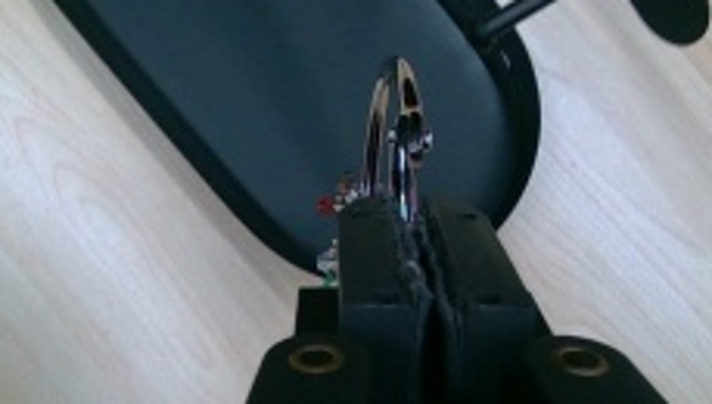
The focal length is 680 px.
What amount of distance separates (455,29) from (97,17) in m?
0.18

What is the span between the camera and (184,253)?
1.093ft

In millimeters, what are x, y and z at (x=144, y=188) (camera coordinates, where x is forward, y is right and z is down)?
(334, -105, -7)

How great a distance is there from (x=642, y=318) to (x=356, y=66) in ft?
0.63

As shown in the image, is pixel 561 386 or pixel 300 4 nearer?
pixel 561 386

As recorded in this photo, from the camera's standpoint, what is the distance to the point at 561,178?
34.3 centimetres

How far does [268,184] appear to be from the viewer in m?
0.33

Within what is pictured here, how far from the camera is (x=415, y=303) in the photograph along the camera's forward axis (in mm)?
85

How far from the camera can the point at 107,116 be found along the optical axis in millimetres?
334

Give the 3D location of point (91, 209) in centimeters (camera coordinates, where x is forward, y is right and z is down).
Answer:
(33.2, -13.1, 0.4)

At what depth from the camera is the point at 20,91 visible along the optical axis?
1.094ft

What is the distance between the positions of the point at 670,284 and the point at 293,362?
317mm

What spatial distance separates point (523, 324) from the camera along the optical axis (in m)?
0.08

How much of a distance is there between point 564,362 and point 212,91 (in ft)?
0.94

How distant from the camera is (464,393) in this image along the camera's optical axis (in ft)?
0.27

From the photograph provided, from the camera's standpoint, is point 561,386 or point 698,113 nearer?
point 561,386

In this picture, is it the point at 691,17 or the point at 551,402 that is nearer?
the point at 551,402
